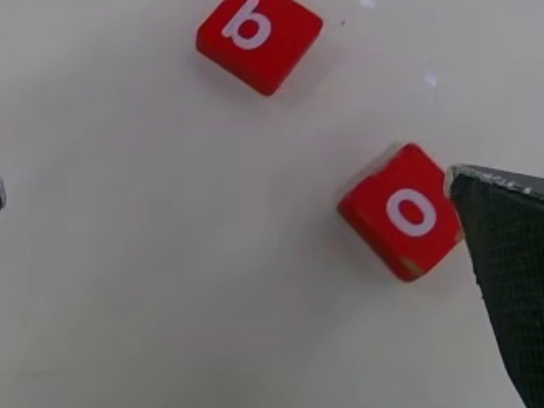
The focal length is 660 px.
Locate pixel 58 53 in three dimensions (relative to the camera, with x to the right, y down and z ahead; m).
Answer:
(-0.069, -0.049, 0.202)

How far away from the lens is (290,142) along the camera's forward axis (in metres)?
0.207

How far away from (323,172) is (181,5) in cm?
7.5

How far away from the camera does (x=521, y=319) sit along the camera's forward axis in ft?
0.298

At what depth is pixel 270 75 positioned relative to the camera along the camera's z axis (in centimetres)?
20.5

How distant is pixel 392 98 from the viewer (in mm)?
216

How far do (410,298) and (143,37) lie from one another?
0.382ft

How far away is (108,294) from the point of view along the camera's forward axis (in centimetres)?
17.6

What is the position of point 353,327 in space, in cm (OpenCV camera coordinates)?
(2.2, 3.4, 19.0)

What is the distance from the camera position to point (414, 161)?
0.203m

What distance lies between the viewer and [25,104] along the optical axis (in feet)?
0.631

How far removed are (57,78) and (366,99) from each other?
0.099m

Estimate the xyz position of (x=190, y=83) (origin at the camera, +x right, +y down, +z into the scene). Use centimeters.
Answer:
(-2.6, -3.9, 20.8)

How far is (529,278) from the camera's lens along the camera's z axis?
0.088 m

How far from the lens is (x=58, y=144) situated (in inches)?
7.48

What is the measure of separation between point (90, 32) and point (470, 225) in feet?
0.488

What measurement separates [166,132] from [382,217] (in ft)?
0.227
